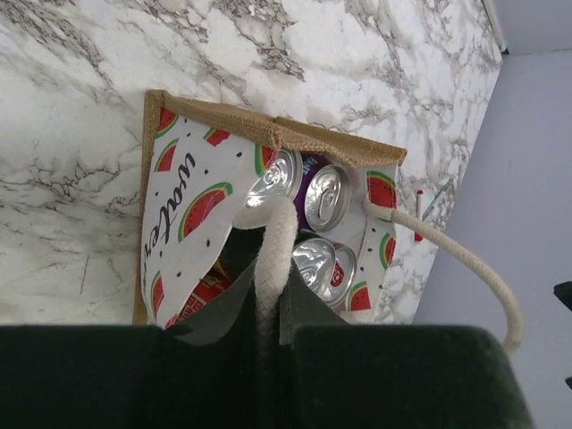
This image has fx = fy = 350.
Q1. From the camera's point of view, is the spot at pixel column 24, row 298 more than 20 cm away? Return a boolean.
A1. true

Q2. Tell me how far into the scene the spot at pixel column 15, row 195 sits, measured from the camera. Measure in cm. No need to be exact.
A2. 23

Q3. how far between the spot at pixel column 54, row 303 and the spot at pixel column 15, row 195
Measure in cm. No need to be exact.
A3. 9

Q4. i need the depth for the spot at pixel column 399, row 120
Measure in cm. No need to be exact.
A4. 53

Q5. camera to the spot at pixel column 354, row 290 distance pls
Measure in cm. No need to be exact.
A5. 32

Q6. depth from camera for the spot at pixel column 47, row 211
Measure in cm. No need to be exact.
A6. 24

